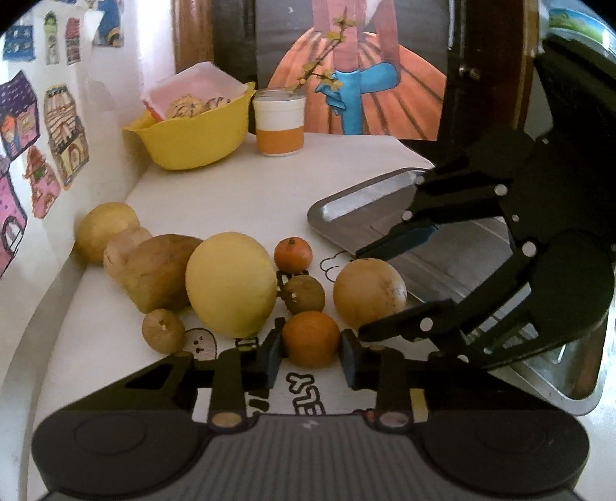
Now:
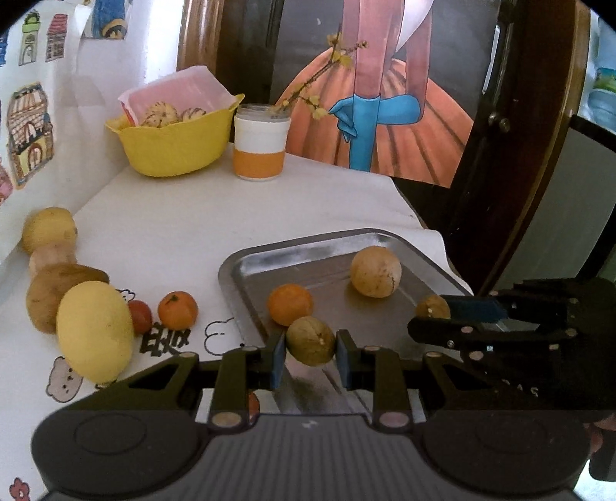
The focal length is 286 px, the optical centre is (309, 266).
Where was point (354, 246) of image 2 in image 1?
[401, 184]
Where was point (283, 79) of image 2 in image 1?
[268, 68]
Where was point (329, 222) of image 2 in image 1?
[366, 175]
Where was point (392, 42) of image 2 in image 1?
[361, 17]
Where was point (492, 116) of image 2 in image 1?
[461, 68]
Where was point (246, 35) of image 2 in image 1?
[224, 33]
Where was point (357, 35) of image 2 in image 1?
[327, 16]
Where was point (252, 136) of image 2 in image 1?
[274, 115]
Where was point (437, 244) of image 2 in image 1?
hidden
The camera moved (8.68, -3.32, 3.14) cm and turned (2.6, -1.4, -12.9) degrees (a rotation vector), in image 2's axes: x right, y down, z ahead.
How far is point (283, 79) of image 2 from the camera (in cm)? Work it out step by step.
Match in image 1: (268, 68)
Lens distortion: too large to triangulate
Depth by eye ≈ 60.3 cm
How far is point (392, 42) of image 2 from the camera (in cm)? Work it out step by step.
Match in image 1: (361, 17)
Lens distortion: too large to triangulate
Depth by eye ≈ 54.0 cm
